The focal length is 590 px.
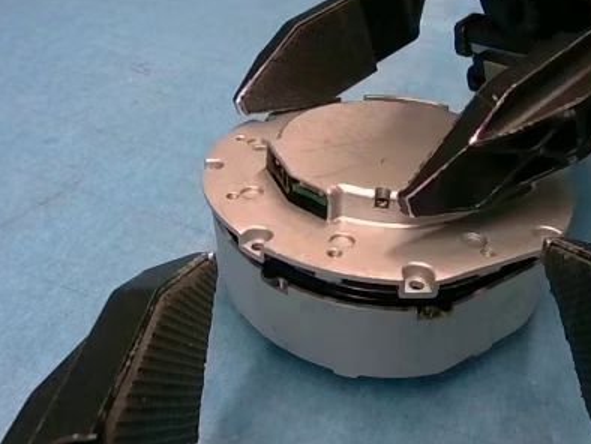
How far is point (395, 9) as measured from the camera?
17.4cm

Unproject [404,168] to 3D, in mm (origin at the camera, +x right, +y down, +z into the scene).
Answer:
(26, -12, 137)

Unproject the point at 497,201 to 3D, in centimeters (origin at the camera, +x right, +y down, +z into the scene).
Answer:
(4.3, -0.4, 12.5)

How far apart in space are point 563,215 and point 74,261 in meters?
0.13

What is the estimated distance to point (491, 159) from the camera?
0.386 feet

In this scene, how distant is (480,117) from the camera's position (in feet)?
0.39

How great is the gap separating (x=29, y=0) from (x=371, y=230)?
9.78 inches

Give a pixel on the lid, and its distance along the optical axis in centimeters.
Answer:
[369,180], 13.2 centimeters

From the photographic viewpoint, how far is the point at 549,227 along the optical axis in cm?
12.5

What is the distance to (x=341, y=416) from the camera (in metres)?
0.14

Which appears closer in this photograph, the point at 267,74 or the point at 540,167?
the point at 540,167

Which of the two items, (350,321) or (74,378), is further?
(350,321)

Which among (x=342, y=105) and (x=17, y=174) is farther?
(x=17, y=174)

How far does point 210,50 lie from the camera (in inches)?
10.15

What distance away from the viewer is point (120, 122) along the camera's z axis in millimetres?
216

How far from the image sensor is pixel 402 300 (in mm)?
119

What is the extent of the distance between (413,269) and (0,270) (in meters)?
0.11

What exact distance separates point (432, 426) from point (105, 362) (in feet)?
0.29
